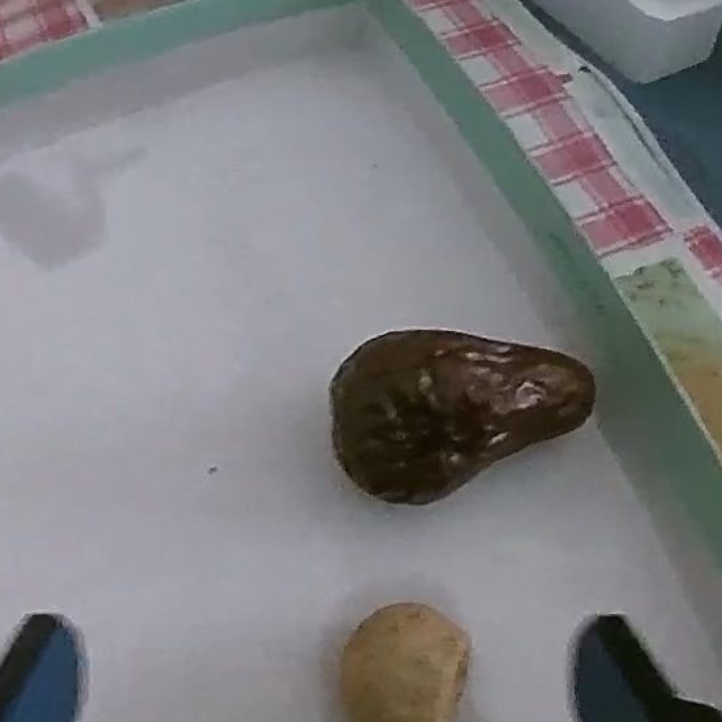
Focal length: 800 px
Q1. Determine the physical width of the dark fruit at column 429, row 407.
A1. 2.9cm.

Q2. What's the depth to the dark fruit at column 429, row 407?
A2. 14.6cm.

Q3. Depth reading at the white tray?
A3. 19.4cm.

